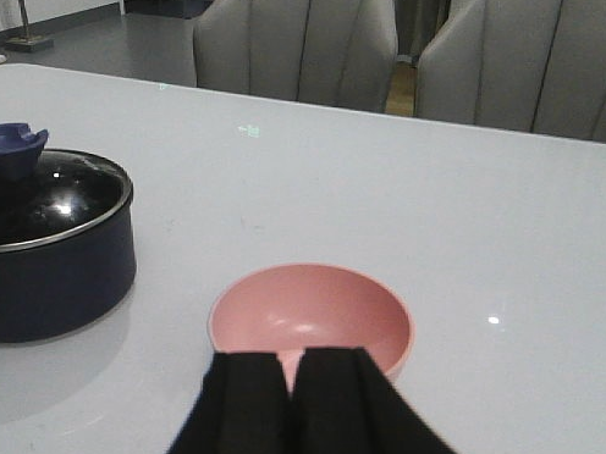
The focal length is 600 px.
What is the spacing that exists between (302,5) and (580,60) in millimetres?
595

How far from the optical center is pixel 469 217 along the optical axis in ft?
2.138

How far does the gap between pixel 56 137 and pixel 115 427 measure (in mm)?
537

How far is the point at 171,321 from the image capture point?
1.572 feet

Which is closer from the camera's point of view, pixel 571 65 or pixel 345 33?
pixel 571 65

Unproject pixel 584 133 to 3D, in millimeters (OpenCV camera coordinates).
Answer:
(540, -179, 1194)

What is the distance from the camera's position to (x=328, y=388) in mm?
96

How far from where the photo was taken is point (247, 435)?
0.085 metres

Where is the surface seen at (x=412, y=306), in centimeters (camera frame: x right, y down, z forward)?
(9.2, 6.7, 51.2)

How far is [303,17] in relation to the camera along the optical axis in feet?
4.542

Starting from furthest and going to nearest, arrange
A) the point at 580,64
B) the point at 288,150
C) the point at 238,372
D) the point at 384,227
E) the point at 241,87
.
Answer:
the point at 241,87
the point at 580,64
the point at 288,150
the point at 384,227
the point at 238,372

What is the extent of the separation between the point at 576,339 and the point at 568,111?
837 mm

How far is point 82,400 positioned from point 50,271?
0.305 ft

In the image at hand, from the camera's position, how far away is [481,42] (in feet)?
3.980

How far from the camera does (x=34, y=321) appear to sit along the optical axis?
439 millimetres

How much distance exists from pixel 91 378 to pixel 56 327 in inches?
2.26

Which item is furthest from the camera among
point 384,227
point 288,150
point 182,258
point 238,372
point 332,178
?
point 288,150

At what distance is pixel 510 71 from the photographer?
1.225 meters

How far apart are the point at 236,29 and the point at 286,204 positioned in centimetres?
84.0

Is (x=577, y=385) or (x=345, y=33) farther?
(x=345, y=33)

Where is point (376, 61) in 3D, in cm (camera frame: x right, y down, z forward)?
(15.1, -34.0, 125.1)

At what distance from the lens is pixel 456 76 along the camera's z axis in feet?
3.969

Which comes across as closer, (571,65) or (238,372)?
(238,372)
